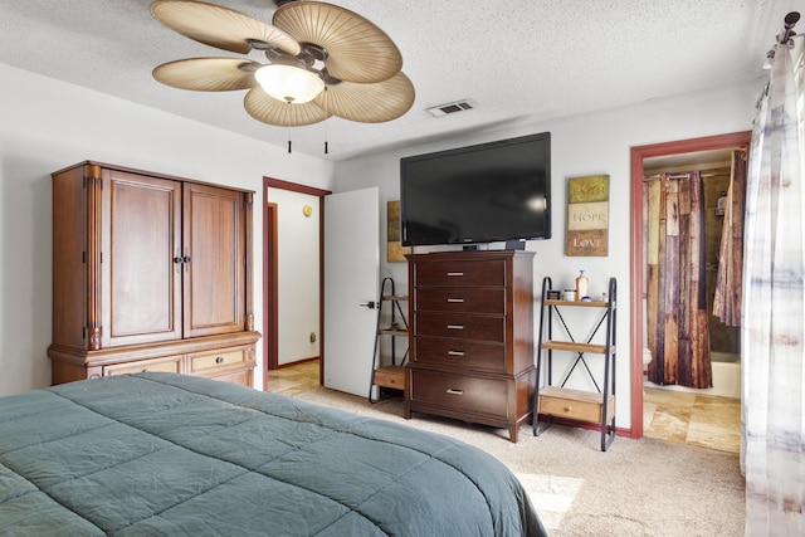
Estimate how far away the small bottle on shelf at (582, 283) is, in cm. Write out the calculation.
Edges: (581, 269), (582, 300)
Actual span ≈ 22.6 cm
Apparent span = √((582 − 581)² + (300 − 269)²) = 31 px
Focal length ≈ 460 px
Distance from the camera = focal length × actual span / apparent span = 460 × 22.6 / 31 = 335.4 cm
